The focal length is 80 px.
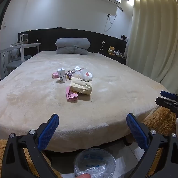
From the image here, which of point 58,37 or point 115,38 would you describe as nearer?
point 58,37

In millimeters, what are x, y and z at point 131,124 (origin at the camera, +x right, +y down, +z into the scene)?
(53, 44, 91)

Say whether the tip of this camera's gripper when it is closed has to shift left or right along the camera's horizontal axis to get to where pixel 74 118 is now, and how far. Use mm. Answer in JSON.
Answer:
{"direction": "left", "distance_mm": 54}

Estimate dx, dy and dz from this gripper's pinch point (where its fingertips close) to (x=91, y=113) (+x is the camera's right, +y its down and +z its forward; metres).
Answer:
(0.002, 0.045, 0.157)

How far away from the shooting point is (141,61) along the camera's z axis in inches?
62.37

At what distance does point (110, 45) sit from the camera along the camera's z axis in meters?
2.09

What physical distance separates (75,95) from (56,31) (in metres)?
1.99

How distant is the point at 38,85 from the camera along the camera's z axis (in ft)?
1.09

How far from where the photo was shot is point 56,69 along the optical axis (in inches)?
22.27

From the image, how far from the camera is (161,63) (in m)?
0.97

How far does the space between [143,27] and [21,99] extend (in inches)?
94.26

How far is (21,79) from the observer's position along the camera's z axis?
1.228 feet

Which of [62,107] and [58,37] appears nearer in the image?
[62,107]

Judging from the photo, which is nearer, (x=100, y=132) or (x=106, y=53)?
(x=100, y=132)

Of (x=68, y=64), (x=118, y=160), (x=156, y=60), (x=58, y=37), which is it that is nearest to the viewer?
(x=118, y=160)

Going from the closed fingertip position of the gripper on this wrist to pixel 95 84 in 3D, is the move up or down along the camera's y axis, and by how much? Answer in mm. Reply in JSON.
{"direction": "up", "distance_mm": 64}

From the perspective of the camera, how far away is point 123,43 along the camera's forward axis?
7.090ft

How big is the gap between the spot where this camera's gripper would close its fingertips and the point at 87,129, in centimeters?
15.0

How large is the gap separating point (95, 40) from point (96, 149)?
221.0 centimetres

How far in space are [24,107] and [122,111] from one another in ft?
1.23

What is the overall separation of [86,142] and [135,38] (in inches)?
90.40

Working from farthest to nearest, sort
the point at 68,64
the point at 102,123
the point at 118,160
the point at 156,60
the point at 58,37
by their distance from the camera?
1. the point at 58,37
2. the point at 156,60
3. the point at 68,64
4. the point at 118,160
5. the point at 102,123

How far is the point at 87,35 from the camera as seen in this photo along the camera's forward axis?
180.8 cm

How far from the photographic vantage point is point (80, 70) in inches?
15.94

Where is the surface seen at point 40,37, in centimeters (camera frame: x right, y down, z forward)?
(-116.1, -122.7, 147.8)

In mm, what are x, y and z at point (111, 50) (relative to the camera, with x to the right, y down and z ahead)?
(605, -1062, 2076)

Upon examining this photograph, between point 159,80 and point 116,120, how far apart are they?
126.0 cm
